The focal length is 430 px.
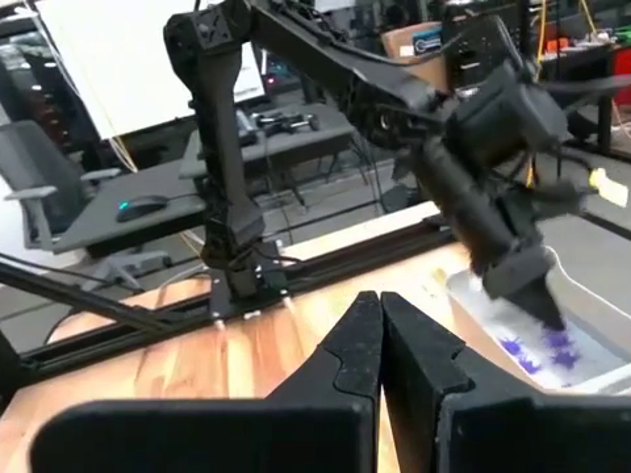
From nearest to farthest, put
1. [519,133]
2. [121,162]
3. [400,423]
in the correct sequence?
[400,423]
[519,133]
[121,162]

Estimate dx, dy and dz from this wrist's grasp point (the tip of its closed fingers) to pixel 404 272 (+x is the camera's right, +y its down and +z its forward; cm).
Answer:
(12.2, 3.8, 54.9)

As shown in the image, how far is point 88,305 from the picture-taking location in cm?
63.2

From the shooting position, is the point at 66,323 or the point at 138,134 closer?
the point at 66,323

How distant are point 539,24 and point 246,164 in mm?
1976

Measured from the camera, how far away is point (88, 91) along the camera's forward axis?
2.844 metres

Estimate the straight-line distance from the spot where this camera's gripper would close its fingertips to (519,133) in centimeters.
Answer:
26.8

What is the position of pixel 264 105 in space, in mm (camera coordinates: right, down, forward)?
(-366, -962, 3148)

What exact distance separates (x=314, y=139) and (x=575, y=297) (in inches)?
28.37

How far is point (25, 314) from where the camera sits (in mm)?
2800

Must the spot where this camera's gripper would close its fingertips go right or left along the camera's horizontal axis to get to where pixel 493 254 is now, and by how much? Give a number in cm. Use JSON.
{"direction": "right", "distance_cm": 13.0}

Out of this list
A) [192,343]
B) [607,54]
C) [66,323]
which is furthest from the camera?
[607,54]

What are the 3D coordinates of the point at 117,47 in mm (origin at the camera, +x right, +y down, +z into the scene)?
(-1269, -1216, 2800)

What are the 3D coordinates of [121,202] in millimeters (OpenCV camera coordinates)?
(-534, -93, 1208)

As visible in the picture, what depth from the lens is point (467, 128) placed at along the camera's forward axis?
0.340m

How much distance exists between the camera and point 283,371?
535mm

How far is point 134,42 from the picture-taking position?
2.808 metres

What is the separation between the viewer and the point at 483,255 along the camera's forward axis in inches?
13.81

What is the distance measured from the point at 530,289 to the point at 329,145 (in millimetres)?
749

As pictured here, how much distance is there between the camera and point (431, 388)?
6.1 cm

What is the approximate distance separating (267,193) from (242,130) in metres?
2.415

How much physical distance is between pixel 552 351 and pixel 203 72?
18.98 inches

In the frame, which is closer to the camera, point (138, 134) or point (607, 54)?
point (607, 54)

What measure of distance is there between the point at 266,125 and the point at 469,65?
1.417m

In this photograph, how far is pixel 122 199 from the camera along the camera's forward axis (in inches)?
48.68

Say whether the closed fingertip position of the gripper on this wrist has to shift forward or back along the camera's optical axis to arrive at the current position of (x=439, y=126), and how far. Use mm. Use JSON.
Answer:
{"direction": "forward", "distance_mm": 240}

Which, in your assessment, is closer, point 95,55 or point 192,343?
point 192,343
